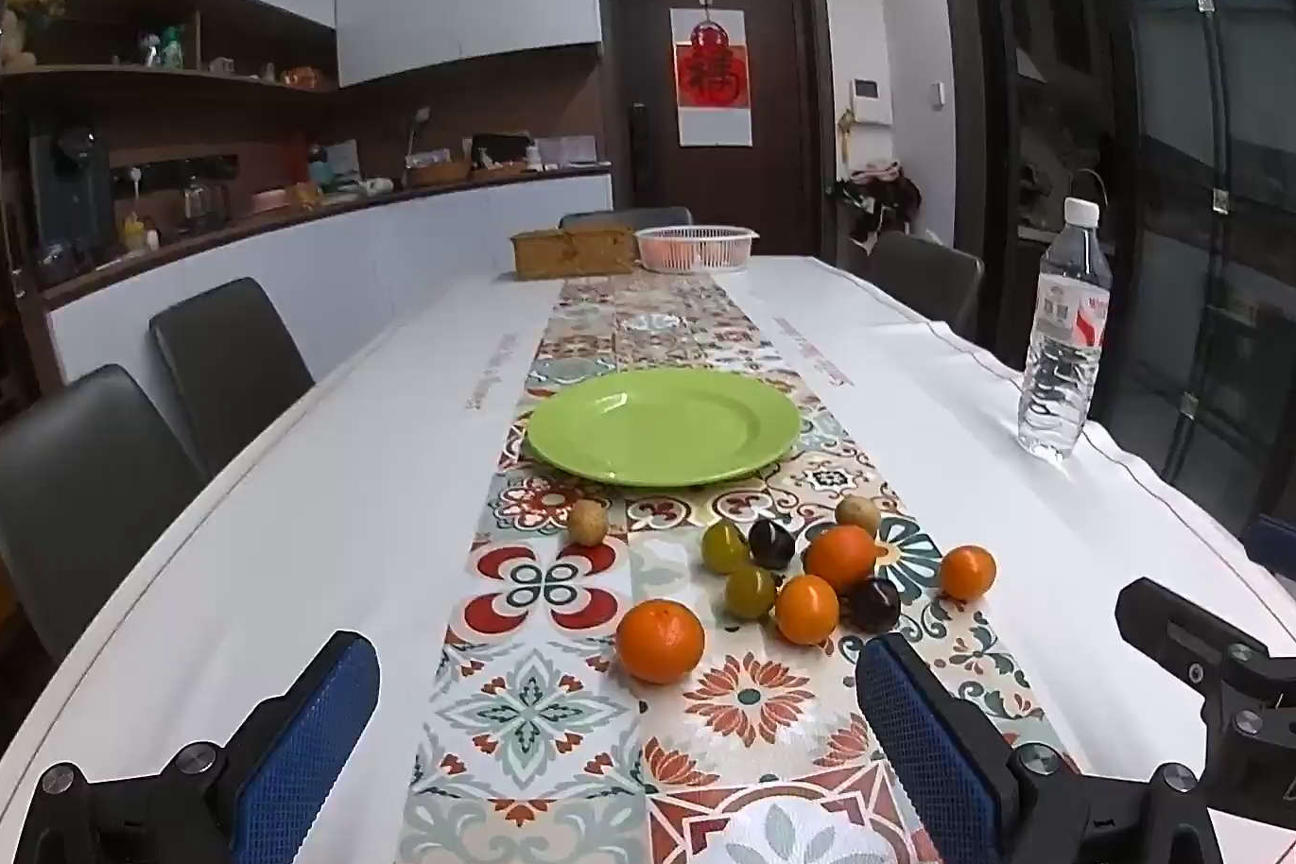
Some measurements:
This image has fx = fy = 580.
* **the large orange located at [658, 637] width (real):** 39 millimetres.
* **distance between the large orange located at [658, 637] and the green plate located at [668, 423]:** 272 millimetres.
